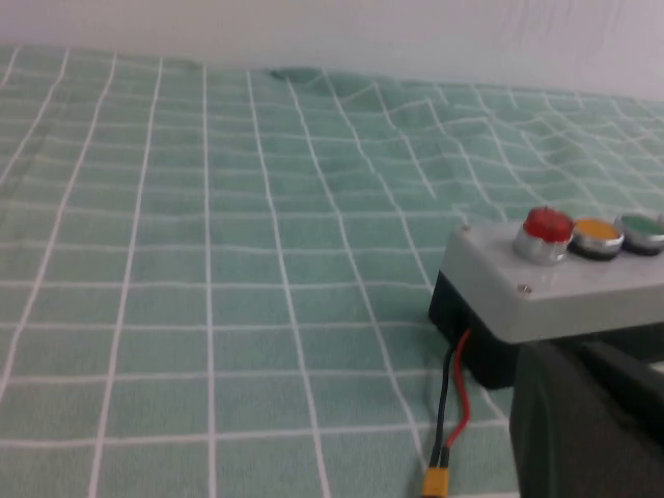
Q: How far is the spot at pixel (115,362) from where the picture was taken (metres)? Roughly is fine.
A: Approximately 0.32 m.
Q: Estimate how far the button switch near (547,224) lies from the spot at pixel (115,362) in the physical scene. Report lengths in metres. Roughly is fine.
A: Approximately 0.23 m.
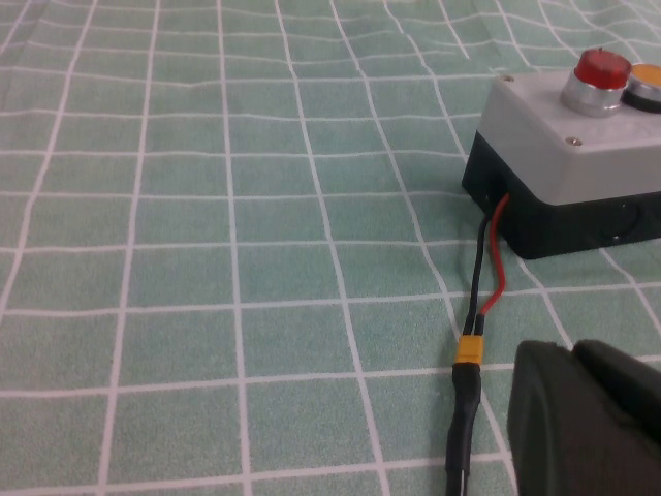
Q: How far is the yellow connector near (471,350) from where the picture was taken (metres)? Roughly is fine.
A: Approximately 0.26 m.
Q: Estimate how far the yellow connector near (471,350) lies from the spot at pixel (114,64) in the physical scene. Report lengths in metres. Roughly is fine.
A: Approximately 0.31 m.
